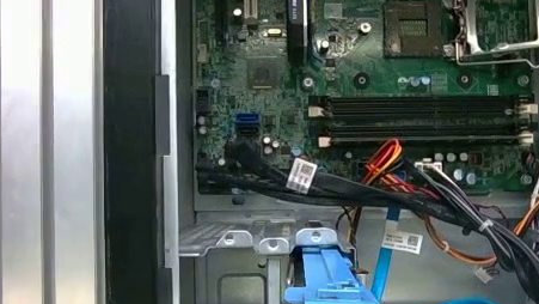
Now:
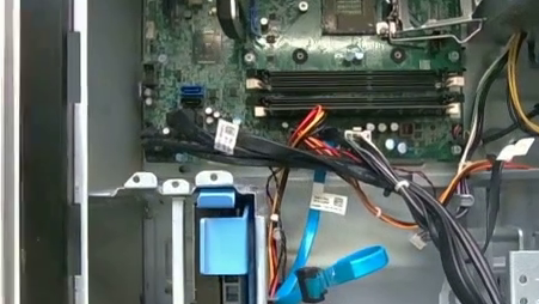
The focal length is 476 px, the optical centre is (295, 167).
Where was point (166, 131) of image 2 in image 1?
[222, 162]
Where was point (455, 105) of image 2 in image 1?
[531, 135]
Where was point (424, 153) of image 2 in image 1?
[493, 184]
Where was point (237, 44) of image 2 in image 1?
[294, 68]
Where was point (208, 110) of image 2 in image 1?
[266, 140]
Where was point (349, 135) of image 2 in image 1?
[420, 167]
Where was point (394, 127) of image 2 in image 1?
[464, 157]
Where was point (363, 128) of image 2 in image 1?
[433, 159]
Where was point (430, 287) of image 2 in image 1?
out of view
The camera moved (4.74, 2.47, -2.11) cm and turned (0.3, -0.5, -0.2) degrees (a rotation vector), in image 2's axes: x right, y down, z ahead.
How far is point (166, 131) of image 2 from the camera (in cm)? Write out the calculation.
Match in image 1: (222, 162)
Lens distortion: small
Without the rotation = (222, 162) rotated by (-0.3, 0.5, 0.2) degrees = (226, 164)
Disparity in x = 226 − 166 = 60 px
Pixels from centre = 226 − 295 = -69 px
Depth = (focal length × move right − pixels from centre × move ahead) / disparity = (476 × 4.74 − (-69) × (-2.11)) / 60 = (2256.24 − 145.59) / 60 = 2110.65 / 60 = 35.2 cm
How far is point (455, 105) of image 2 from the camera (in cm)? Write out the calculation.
Match in image 1: (531, 135)
Lens distortion: small
Without the rotation = (531, 135) rotated by (-0.3, 0.5, 0.2) degrees = (536, 138)
Disparity in x = 536 − 455 = 81 px
Pixels from centre = 536 − 295 = 241 px
Depth = (focal length × move right − pixels from centre × move ahead) / disparity = (476 × 4.74 − 241 × (-2.11)) / 81 = (2256.24 − (-508.51)) / 81 = 2764.75 / 81 = 34.1 cm
